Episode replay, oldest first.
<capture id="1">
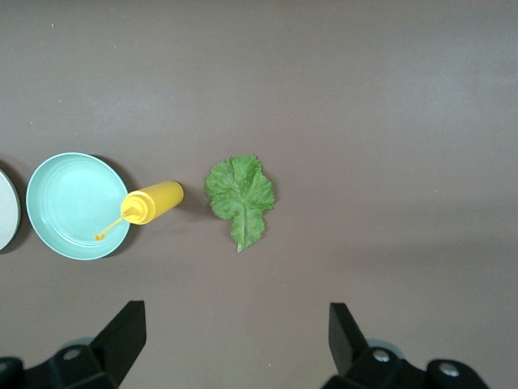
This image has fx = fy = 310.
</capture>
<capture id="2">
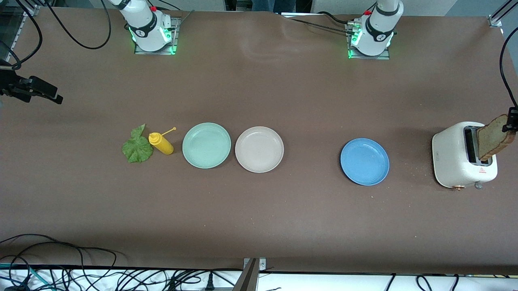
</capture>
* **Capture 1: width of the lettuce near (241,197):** 0.11 m
